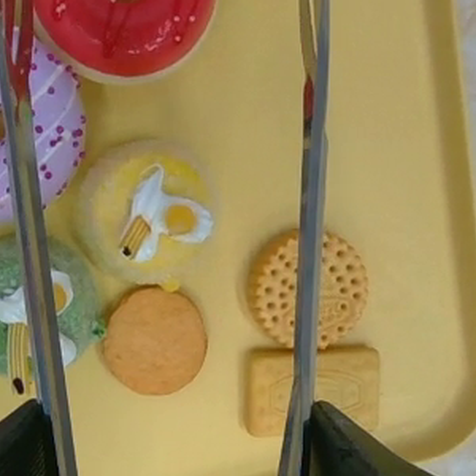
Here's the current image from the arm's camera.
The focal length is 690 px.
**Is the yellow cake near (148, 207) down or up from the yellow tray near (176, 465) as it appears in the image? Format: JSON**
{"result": "up"}

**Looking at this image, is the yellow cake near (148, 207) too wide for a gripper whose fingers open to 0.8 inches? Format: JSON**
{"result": true}

